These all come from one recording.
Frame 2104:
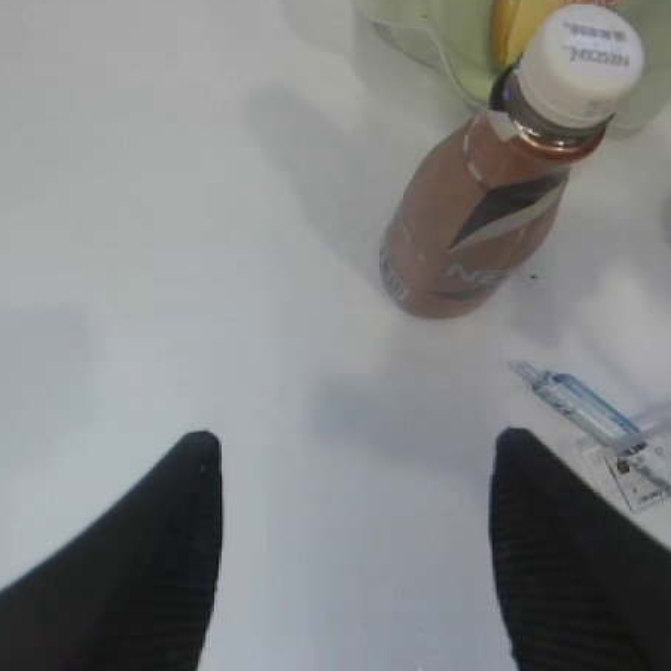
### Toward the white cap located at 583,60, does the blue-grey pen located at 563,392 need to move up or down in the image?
up

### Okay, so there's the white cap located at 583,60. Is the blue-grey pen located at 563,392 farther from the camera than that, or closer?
farther

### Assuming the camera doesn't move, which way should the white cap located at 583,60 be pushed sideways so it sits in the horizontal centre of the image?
left

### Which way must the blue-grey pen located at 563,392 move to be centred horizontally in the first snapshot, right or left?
left

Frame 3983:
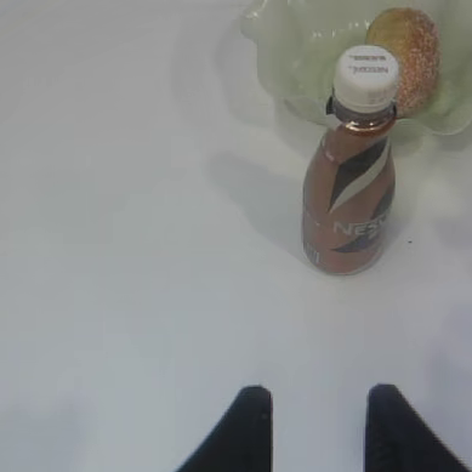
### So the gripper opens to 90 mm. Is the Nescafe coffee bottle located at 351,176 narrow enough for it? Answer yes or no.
Yes

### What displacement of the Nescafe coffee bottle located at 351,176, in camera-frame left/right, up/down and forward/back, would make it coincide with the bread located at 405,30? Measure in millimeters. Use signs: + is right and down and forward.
(52, -134, 130)

